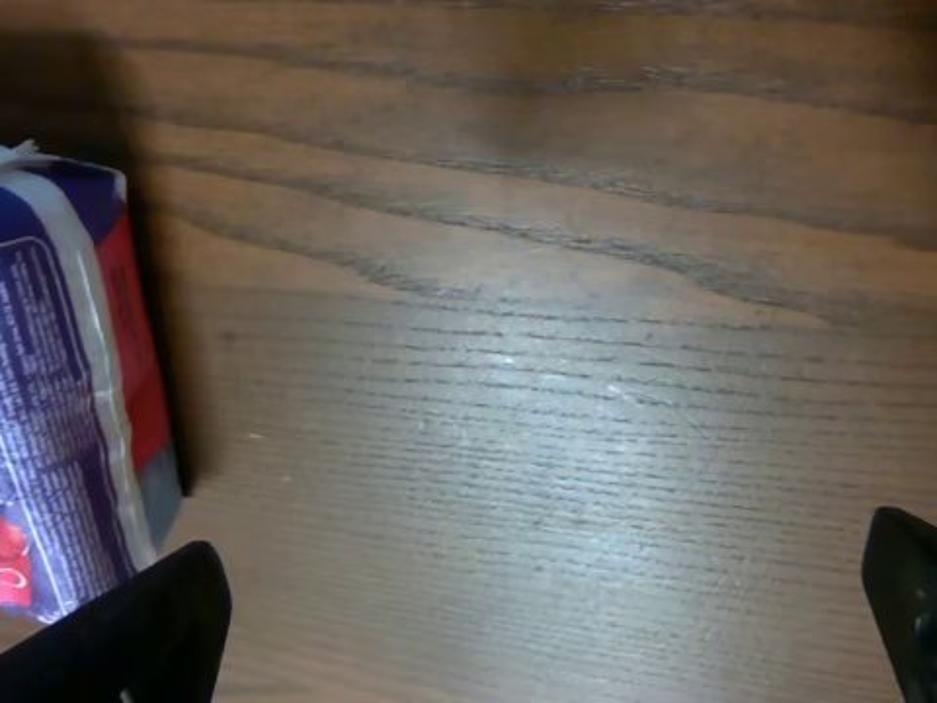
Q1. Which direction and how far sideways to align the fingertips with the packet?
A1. left: 11.2cm

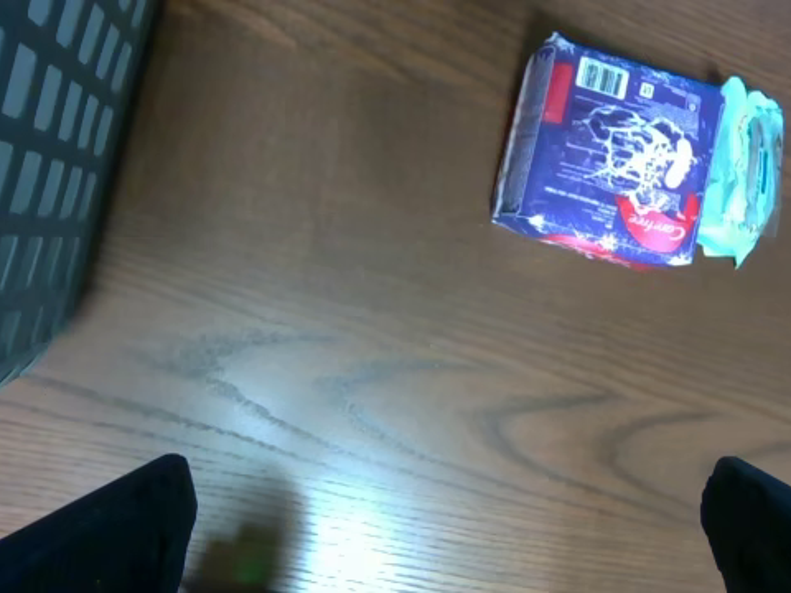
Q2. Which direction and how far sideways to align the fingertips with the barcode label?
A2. right: 9.8cm

